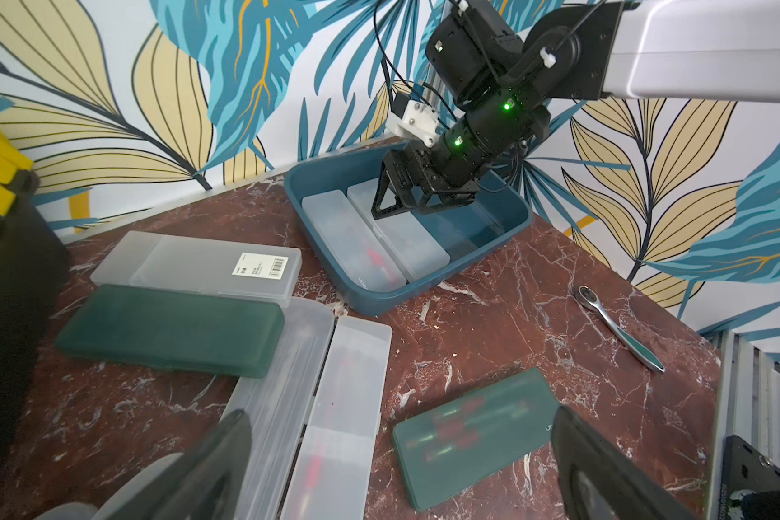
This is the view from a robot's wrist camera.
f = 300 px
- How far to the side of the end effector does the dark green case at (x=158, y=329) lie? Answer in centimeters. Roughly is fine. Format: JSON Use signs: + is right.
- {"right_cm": -24}
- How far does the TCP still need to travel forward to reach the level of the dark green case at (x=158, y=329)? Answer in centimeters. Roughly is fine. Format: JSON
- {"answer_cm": 17}
